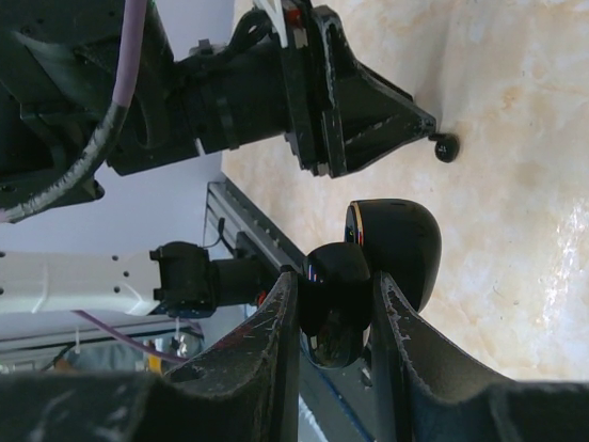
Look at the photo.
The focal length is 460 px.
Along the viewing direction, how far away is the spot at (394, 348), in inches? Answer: ~3.4 inches
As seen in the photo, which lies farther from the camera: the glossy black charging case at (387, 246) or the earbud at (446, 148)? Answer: the earbud
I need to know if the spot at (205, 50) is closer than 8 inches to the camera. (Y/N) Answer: N
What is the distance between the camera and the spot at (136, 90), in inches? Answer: ~9.0 inches
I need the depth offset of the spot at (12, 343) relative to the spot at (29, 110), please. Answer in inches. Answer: ~23.7 inches
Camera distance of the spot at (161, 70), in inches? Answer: ~9.1 inches
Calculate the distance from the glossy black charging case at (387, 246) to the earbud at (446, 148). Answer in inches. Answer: ~7.3 inches
